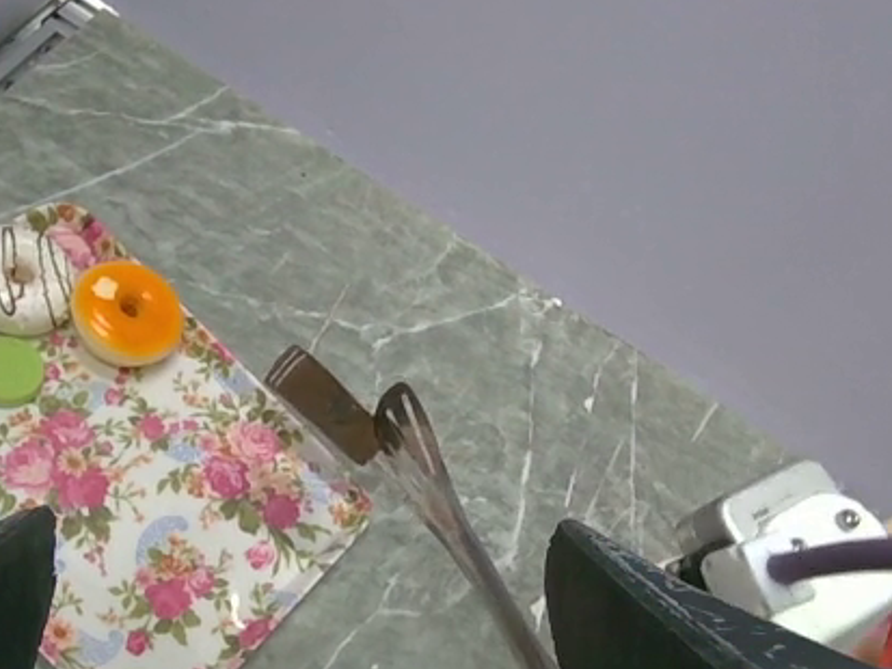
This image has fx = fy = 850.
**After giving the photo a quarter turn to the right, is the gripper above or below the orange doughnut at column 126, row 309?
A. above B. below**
B

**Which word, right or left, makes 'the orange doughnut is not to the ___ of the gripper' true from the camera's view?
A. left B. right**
B

